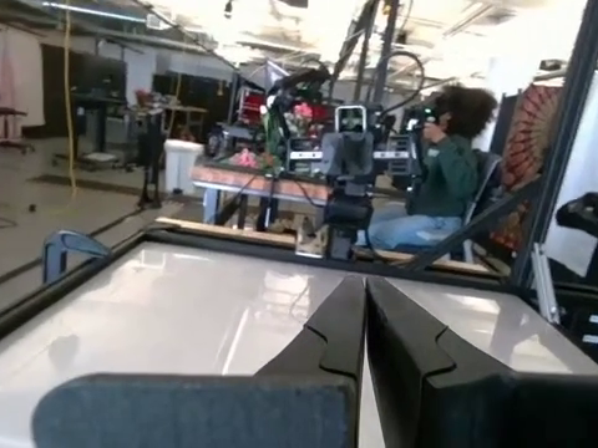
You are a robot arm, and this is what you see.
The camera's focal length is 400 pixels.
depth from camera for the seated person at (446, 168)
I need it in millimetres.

Maybe 1978 mm.

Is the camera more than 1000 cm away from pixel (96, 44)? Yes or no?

no

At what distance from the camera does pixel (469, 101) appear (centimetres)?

That's 195.3 cm.

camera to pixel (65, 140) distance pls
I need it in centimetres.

Approximately 506.2 cm.

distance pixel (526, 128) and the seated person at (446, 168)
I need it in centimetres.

approx 199.5 cm

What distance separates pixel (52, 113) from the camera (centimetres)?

Roughly 506.7 cm from the viewpoint.

